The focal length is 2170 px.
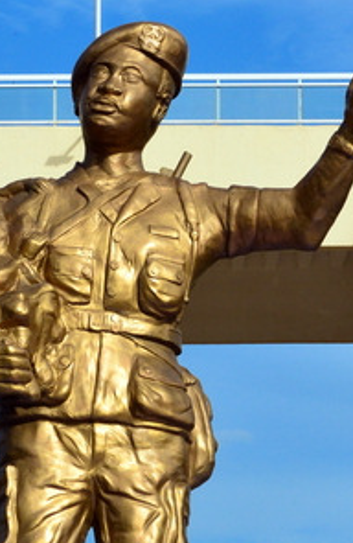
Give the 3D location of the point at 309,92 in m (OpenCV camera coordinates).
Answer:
(1.14, -1.53, 18.59)

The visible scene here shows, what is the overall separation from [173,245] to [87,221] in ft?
1.05

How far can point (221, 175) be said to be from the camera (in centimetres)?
1844

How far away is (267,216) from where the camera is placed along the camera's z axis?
765 cm

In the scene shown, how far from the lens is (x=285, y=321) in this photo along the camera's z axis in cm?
2240

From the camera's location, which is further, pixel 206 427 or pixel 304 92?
pixel 304 92

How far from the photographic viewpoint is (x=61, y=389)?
7.29 metres

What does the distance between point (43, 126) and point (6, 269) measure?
36.6 feet

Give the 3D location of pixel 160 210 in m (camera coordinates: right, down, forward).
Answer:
(-0.06, -0.22, 7.78)

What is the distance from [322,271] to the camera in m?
21.6

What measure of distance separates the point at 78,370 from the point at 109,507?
0.47 m

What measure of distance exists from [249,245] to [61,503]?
120cm

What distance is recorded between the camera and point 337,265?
21.3m

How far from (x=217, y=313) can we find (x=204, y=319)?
15 centimetres

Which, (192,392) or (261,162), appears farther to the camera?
(261,162)

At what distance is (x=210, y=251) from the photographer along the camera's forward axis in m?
7.78

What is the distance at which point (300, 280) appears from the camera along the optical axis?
2194 centimetres

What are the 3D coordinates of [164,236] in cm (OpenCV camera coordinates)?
(-4, -12, 768)

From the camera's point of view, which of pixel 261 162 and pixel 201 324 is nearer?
pixel 261 162

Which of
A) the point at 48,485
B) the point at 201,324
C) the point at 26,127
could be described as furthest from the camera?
the point at 201,324

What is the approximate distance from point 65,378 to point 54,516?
466 mm

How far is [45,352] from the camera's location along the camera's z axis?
727 cm

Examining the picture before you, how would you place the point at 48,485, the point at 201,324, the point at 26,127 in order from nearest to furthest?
1. the point at 48,485
2. the point at 26,127
3. the point at 201,324
